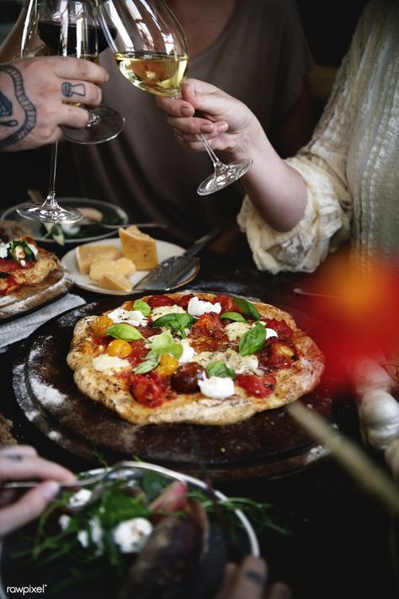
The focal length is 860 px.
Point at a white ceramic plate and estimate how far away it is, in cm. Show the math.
Location: (135, 279)
Endpoints: (64, 267), (197, 269)
Apparent span = √((197 − 64)² + (269 − 267)²) = 133 px
Physical span ≈ 19.2 cm
Depth = focal length × physical span / apparent span = 860 × 19.2 / 133 = 124.2 cm
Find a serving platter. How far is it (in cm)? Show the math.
Location: (154, 441)
Endpoints: (13, 378), (323, 457)
Apparent span = √((323 − 13)² + (457 − 378)²) = 320 px
Physical span ≈ 32.3 cm
Depth = focal length × physical span / apparent span = 860 × 32.3 / 320 = 86.8 cm
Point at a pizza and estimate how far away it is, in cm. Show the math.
Location: (193, 358)
Endpoints: (66, 358), (321, 361)
Apparent span = √((321 − 66)² + (361 − 358)²) = 255 px
Physical span ≈ 28.5 cm
Depth = focal length × physical span / apparent span = 860 × 28.5 / 255 = 96.1 cm
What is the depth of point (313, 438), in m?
0.861
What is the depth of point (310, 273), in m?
1.260
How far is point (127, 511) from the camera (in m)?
0.713
